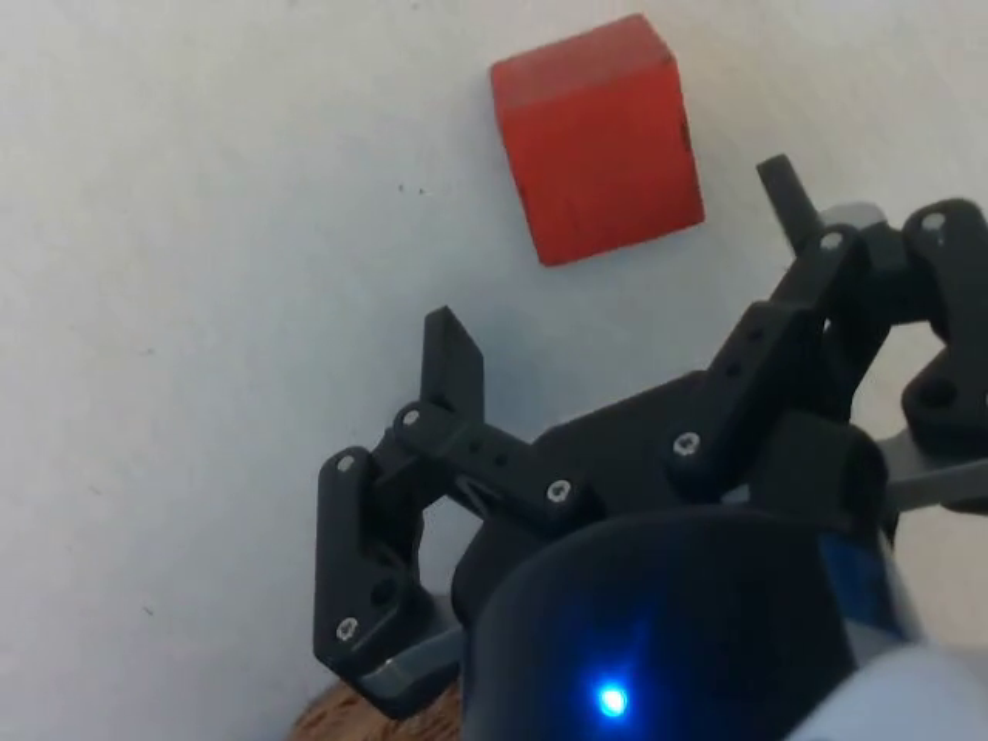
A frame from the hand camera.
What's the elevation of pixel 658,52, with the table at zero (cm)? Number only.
4.7
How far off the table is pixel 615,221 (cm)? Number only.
5.2
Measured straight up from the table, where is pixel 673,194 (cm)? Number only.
5.3
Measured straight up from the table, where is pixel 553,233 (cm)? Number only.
5.2
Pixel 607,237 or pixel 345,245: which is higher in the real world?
pixel 607,237
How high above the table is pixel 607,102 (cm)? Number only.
5.4
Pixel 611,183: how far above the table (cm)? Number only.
5.3
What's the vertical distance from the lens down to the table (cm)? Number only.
29.5
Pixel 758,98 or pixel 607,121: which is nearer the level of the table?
pixel 758,98
